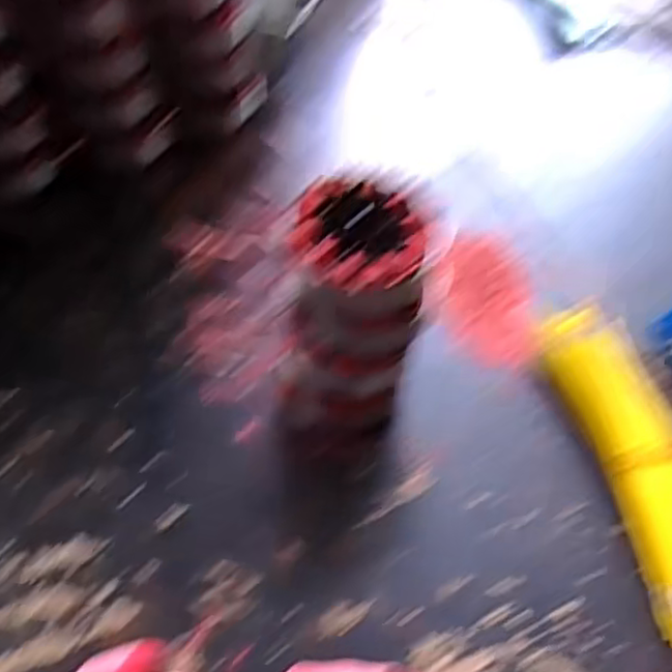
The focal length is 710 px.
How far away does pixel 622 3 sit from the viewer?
0.923 m

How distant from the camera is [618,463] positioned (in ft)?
1.504

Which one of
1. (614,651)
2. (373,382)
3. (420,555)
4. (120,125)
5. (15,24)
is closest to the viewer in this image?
(614,651)

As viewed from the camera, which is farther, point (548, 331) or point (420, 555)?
point (548, 331)

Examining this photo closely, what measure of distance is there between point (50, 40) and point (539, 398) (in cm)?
47.6

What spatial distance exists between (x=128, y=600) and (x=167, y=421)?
0.430 ft

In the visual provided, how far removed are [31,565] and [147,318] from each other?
22.0 cm

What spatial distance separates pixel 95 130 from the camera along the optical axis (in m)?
0.652

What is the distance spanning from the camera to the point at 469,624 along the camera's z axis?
0.401 meters

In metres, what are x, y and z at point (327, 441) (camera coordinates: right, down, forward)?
(-0.006, 0.073, 0.475)

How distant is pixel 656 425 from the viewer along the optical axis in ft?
1.531

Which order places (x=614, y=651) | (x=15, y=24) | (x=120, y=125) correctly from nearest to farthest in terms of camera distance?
(x=614, y=651) → (x=15, y=24) → (x=120, y=125)

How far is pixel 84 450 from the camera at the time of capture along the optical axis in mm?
482

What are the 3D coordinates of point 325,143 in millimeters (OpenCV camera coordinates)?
(-12, -183, 726)

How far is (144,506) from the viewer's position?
453mm

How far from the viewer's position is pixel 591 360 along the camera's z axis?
0.494 meters

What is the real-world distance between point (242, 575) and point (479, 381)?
0.709 ft

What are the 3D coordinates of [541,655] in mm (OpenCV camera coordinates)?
(116, 183, 390)

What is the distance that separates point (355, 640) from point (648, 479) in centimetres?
21.1

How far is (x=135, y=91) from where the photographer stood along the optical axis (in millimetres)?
654

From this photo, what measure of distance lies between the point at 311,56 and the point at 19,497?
0.552 metres

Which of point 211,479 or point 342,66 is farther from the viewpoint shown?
point 342,66

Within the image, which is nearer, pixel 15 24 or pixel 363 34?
pixel 15 24
